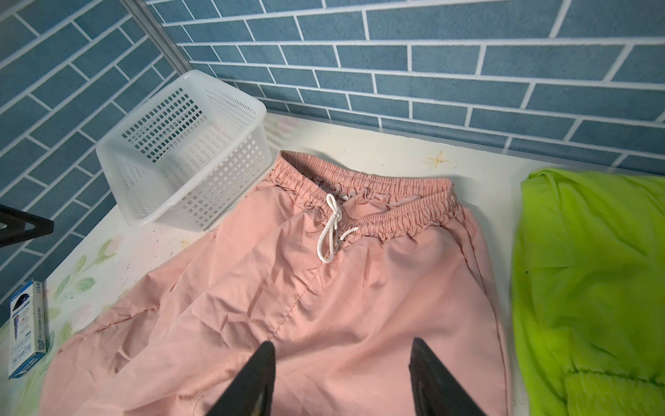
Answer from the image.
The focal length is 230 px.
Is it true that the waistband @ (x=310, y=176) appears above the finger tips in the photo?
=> Yes.
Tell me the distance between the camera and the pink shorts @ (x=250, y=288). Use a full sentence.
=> The depth at the pink shorts is 31.3 centimeters.
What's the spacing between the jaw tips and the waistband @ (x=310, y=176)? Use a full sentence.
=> The waistband @ (x=310, y=176) is located 34.1 centimeters from the end effector's fingertips.
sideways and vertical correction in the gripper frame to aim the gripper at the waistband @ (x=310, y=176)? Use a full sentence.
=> To center the waistband @ (x=310, y=176) on the tool axis, the gripper moves 4.3 centimeters to the left and 4.1 centimeters down.
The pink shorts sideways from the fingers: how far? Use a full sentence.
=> Measured sideways from the fingers, the position of the pink shorts is 11.3 centimeters to the left.
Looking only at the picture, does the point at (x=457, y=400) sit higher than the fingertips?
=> No.
